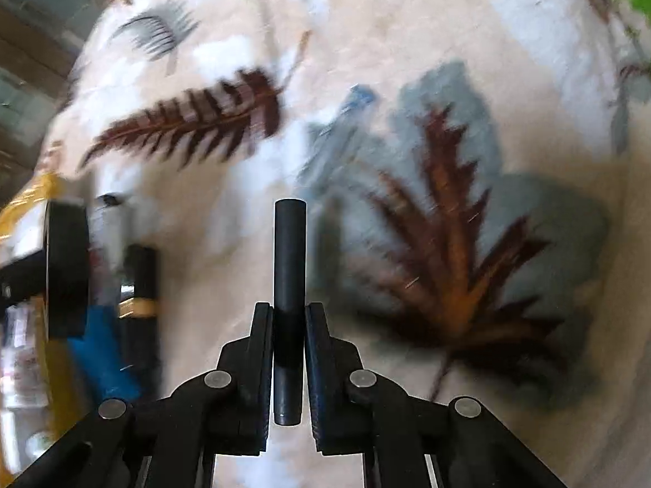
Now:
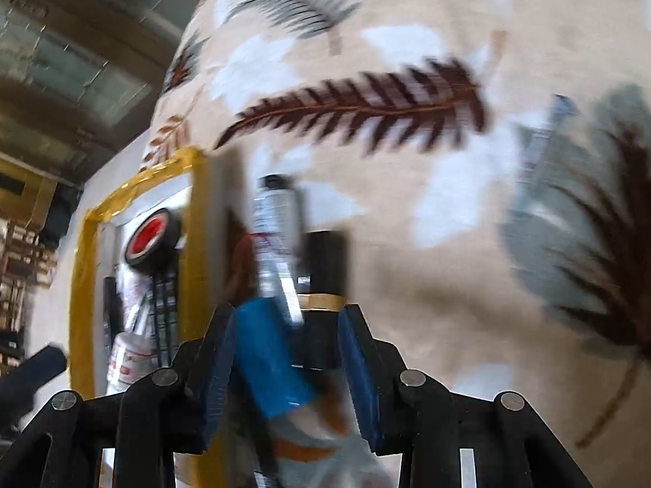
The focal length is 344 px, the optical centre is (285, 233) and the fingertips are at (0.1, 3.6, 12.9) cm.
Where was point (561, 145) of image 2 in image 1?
[350, 138]
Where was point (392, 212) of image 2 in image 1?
[193, 222]
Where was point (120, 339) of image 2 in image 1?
[6, 352]
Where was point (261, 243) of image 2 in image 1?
[96, 257]
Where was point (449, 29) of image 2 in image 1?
[259, 38]
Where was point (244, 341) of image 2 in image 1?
[81, 349]
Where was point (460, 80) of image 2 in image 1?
[262, 87]
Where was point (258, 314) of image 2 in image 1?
[93, 323]
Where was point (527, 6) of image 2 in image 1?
[344, 1]
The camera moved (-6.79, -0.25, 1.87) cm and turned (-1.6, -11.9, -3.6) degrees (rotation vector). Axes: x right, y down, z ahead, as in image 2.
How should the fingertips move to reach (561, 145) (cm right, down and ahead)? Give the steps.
Same point in image 1: (350, 138)
Lens distortion: too large to triangulate
Depth ≈ 12.0 cm
Right of the camera ≈ 13.1 cm
Down from the camera ≈ -4.2 cm
From the fingertips = (right, down, depth) - fingertips = (13.1, -4.2, 12.0) - (0.1, 3.6, 12.9) = (13.0, -7.8, -0.9) cm
If I closed now, would that point be between the fingertips? no
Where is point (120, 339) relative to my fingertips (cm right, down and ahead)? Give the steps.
Same point in image 1: (6, 352)
Lens distortion: too large to triangulate
Depth ≈ 24.6 cm
Right of the camera ≈ -13.4 cm
Down from the camera ≈ 8.6 cm
From the fingertips = (right, down, depth) - fingertips = (-13.4, 8.6, 24.6) - (0.1, 3.6, 12.9) = (-13.5, 5.0, 11.7) cm
If I closed now, would that point be between the fingertips? no
